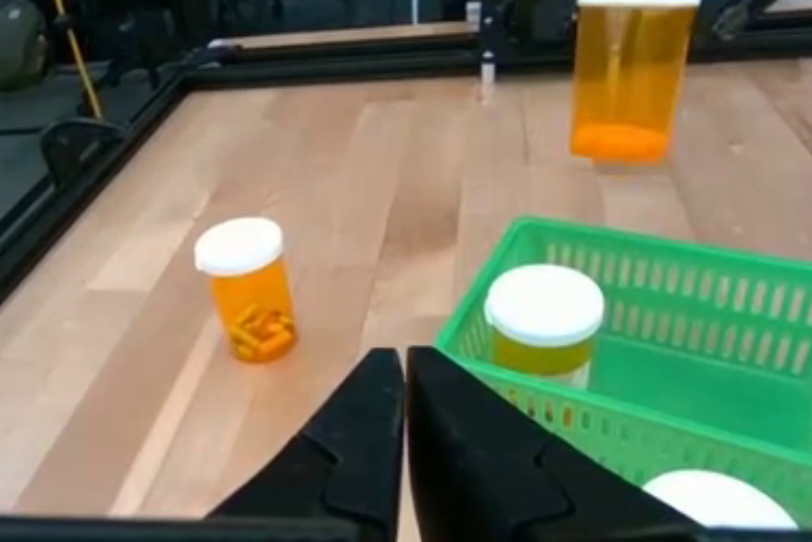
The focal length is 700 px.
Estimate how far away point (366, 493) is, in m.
0.062
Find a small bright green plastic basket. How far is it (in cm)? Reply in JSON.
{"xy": [741, 378], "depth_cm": 31.9}
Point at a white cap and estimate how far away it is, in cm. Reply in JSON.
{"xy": [545, 303], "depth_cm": 27.9}
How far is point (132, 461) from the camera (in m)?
0.326
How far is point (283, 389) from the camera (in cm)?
35.4
